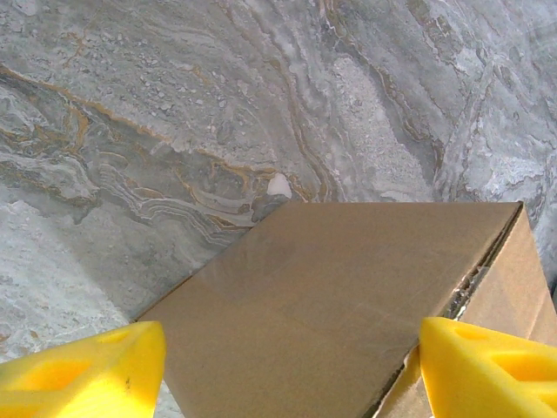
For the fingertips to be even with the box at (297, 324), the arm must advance 2.2 centimeters.
